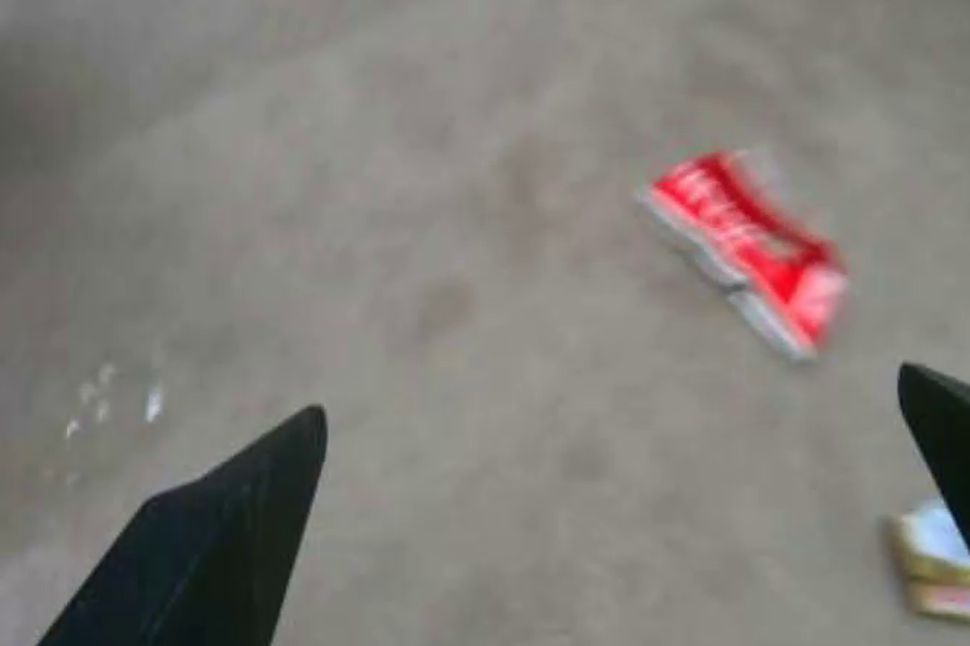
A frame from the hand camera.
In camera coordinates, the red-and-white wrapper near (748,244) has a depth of 57.0cm.
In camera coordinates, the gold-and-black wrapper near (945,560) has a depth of 45.3cm.
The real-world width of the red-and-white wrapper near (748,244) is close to 7.3cm.
